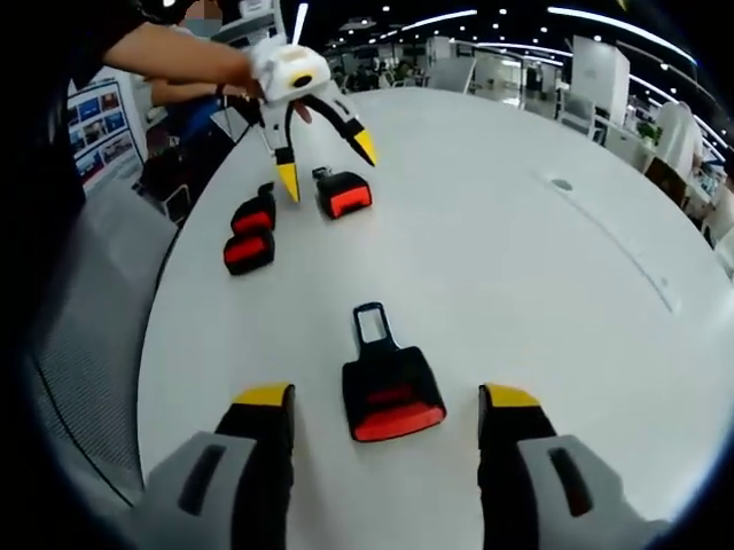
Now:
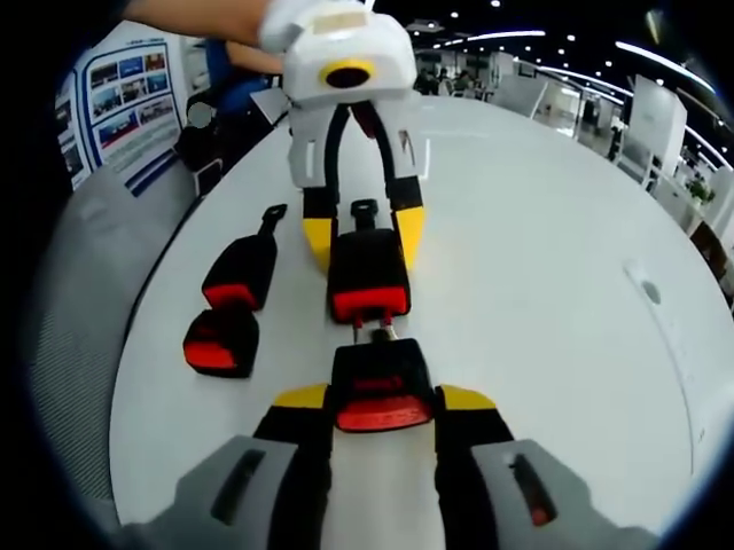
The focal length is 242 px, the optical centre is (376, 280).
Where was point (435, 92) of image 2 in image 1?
[376, 86]
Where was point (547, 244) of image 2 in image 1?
[461, 167]
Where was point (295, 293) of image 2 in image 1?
[295, 219]
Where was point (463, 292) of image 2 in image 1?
[401, 196]
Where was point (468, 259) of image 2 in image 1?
[402, 182]
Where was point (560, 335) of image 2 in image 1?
[473, 205]
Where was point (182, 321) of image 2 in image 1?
[210, 262]
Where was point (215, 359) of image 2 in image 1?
[251, 249]
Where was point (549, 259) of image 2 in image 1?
[462, 173]
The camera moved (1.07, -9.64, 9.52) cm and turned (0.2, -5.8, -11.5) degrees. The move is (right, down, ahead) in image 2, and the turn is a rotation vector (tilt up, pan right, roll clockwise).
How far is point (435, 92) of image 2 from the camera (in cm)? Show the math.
Same point in image 1: (376, 86)
Lens distortion: too large to triangulate
Estimated depth ≈ 409.9 cm
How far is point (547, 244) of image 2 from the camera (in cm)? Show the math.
Same point in image 1: (461, 167)
Lens distortion: too large to triangulate
Estimated depth ≈ 20.0 cm
